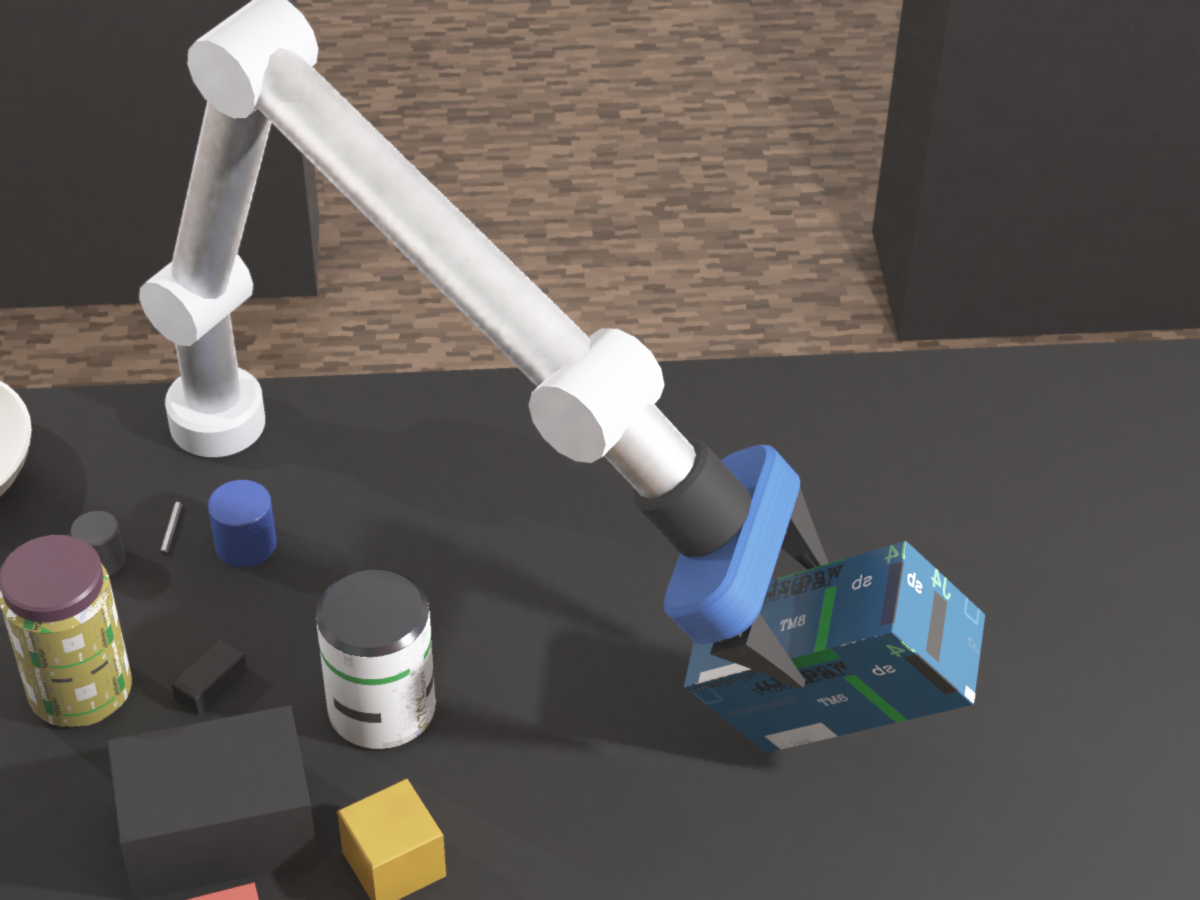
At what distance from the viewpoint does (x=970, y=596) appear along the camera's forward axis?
1.61 meters

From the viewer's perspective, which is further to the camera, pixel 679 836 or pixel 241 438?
pixel 241 438

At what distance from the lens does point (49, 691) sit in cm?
148.7

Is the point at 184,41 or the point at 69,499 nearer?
the point at 69,499

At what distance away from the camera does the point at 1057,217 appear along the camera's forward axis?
2.80 meters

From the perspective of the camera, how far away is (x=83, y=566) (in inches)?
57.17

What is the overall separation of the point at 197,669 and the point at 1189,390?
2.637 feet

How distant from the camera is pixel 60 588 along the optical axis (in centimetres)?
143.9

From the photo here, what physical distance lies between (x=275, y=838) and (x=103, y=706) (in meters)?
0.18

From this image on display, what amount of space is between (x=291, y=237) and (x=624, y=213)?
0.49 m

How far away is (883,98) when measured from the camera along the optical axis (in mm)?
3298

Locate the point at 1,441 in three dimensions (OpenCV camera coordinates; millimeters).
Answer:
(-455, -6, 1687)

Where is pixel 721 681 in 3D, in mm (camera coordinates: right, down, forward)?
(78, 148, 1421)

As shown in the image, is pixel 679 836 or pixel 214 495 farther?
pixel 214 495

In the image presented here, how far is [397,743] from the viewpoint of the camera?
150.6 cm

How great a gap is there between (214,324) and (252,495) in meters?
0.13

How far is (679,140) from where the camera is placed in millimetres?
3224

